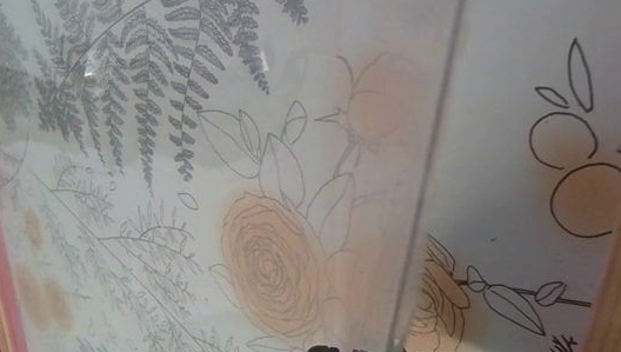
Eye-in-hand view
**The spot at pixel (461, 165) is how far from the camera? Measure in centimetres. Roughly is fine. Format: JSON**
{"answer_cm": 9}

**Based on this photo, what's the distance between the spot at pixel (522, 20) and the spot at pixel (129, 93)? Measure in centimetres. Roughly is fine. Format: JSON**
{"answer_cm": 12}

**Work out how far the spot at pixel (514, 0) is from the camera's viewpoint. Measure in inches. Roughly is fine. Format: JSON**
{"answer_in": 3}

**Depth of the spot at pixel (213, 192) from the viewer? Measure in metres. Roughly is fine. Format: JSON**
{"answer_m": 0.14}

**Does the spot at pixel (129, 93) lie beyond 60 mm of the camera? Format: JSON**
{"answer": true}

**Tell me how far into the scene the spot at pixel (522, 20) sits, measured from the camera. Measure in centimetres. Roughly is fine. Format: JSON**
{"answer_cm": 7}

